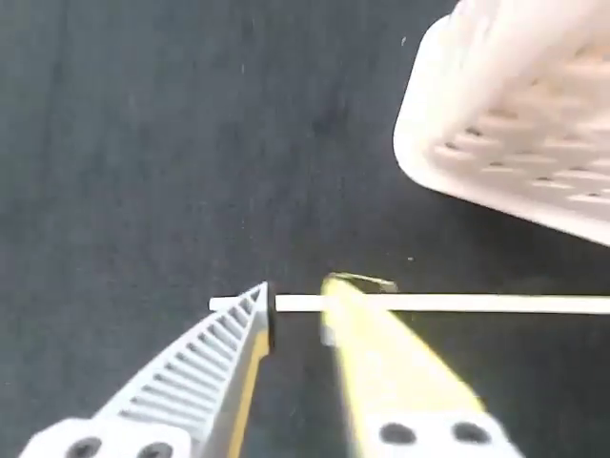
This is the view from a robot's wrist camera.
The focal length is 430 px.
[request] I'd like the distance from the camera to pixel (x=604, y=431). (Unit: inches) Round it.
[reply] roughly 6 inches
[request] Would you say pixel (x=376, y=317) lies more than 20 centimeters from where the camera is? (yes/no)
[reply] no
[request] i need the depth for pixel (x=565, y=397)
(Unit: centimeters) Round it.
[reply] roughly 16 centimeters
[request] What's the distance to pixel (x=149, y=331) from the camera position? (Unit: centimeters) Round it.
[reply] roughly 16 centimeters
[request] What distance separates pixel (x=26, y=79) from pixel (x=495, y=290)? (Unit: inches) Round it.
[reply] roughly 8 inches
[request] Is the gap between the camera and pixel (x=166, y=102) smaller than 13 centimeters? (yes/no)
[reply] no
